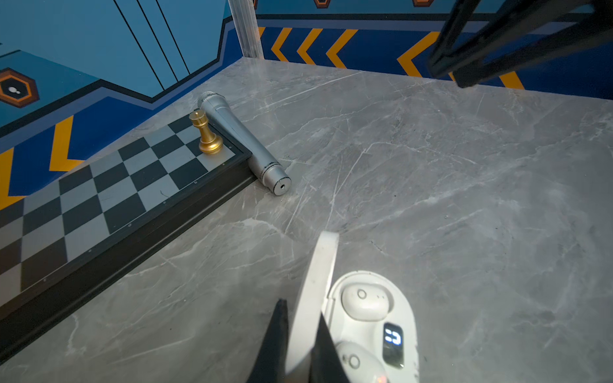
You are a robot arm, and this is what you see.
Report the depth value at the black-and-silver chequered chessboard at (92, 204). Tell me briefly.
It's roughly 23.2 cm from the lens.
Report the depth value at the white pill-shaped plastic charging case at (402, 301). Tell me briefly.
It's roughly 10.5 cm from the lens.
Report the depth value at the spot at pixel (68, 27). Tell me briefly.
It's roughly 31.1 cm from the lens.
Report the depth value at the spot at pixel (119, 263). Tell me briefly.
It's roughly 21.6 cm from the lens.
Report the depth value at the spot at pixel (201, 253). Tell me briefly.
It's roughly 22.7 cm from the lens.
Report the depth value at the spot at pixel (363, 88). Tell me briefly.
It's roughly 40.3 cm from the lens.
Checking: how far is the spot at pixel (289, 132) from the white pill-shaped plastic charging case at (402, 301)? Tell me briefly.
Straight line: 28.1 cm.
